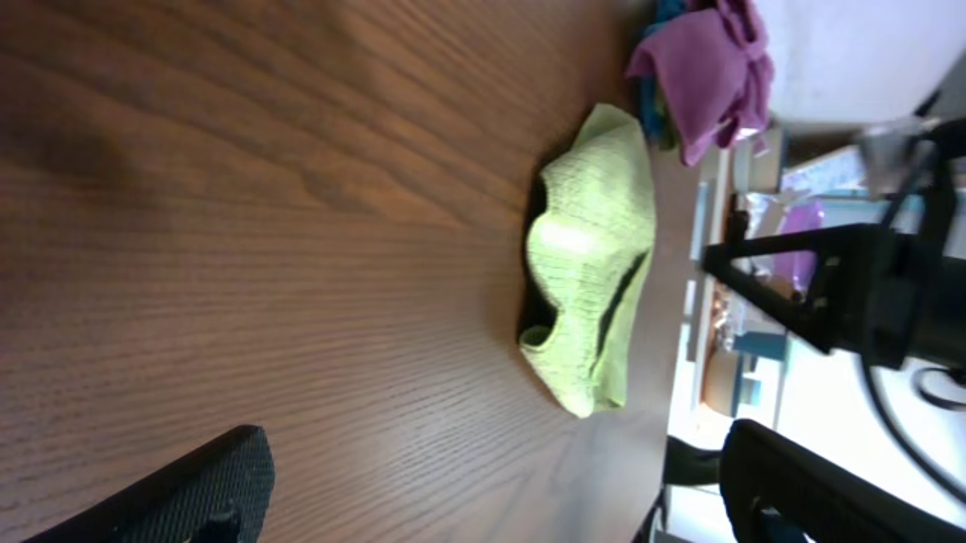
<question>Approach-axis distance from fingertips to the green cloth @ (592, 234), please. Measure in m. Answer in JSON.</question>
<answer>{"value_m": 0.280}</answer>
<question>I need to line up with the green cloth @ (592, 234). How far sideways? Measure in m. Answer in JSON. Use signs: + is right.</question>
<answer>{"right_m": 0.081}</answer>
